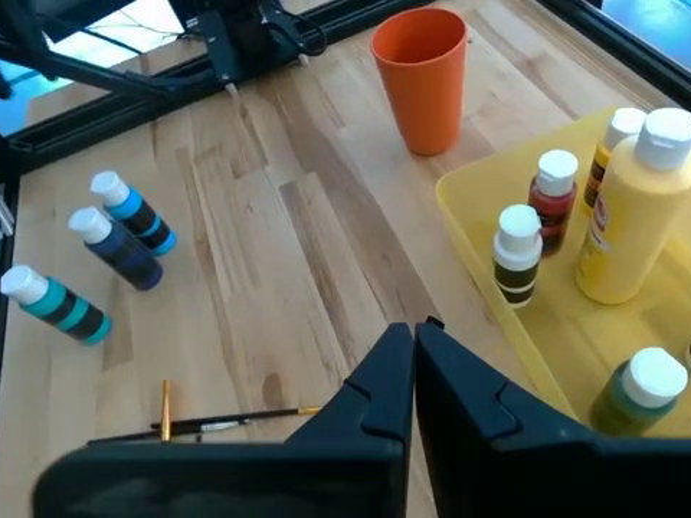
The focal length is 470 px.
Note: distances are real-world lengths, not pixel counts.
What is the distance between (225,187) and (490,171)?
0.300 meters

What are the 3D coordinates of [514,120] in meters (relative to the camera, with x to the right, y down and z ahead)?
(0.183, -0.150, 0.492)

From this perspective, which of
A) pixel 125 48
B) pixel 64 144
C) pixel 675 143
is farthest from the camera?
pixel 125 48

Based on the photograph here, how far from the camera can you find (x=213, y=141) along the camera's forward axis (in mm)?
594

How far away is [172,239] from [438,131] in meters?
0.300

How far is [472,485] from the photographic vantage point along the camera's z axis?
6.1cm

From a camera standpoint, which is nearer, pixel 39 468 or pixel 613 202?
pixel 613 202

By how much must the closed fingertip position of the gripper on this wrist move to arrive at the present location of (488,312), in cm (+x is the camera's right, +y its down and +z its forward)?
(10.2, 2.6, 27.1)

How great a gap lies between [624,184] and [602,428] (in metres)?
0.160

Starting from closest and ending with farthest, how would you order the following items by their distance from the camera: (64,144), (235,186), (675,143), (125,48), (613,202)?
1. (675,143)
2. (613,202)
3. (235,186)
4. (64,144)
5. (125,48)

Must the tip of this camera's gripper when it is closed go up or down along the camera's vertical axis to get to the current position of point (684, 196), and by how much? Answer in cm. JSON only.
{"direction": "up", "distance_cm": 5.4}

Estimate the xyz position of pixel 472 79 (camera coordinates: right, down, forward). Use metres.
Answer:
(0.151, -0.213, 0.543)

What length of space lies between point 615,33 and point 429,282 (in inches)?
14.95

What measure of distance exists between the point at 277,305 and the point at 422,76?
0.240 meters

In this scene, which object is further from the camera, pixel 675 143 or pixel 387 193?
pixel 387 193

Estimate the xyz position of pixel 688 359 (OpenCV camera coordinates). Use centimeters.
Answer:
(24.4, 7.1, 31.4)

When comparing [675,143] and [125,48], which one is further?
[125,48]

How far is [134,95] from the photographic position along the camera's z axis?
62.8 centimetres

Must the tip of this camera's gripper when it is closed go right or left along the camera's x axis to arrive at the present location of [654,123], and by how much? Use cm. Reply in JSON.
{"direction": "right", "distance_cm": 15.0}

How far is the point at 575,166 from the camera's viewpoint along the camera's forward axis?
1.039 feet

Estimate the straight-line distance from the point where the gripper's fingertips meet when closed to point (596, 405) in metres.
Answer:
0.254

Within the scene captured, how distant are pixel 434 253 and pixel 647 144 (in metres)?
0.207

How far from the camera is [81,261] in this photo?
531mm

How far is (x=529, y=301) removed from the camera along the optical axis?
0.373 meters

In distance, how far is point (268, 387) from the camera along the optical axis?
39.1 centimetres

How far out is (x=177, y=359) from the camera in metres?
0.429

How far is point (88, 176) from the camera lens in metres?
0.615
